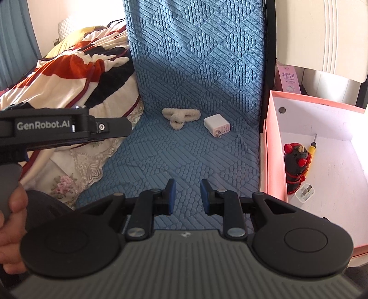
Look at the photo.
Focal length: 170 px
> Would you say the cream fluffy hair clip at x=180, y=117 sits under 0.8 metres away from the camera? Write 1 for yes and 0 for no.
1
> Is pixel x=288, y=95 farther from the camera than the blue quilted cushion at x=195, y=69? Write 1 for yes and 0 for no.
0
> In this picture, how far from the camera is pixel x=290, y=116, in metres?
0.367
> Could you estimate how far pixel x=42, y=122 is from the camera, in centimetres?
6.7
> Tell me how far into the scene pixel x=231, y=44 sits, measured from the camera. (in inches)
13.2
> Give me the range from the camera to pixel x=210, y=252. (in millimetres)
47
